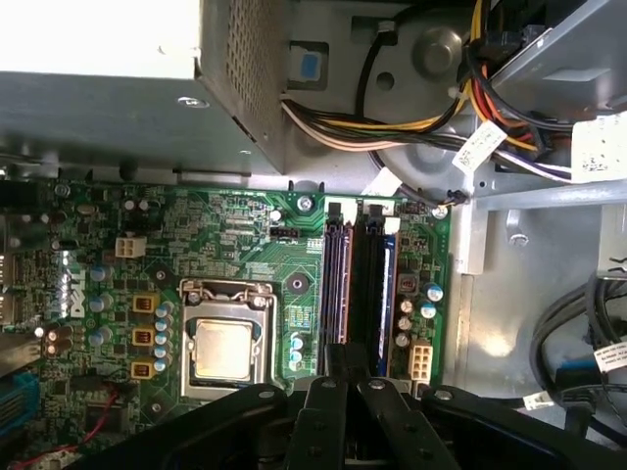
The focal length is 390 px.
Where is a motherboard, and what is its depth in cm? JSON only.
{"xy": [164, 298], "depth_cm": 21.1}
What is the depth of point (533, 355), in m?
0.22
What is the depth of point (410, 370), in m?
0.20
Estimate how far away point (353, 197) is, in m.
0.21
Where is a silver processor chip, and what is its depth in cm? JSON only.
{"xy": [222, 342], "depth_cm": 20.8}
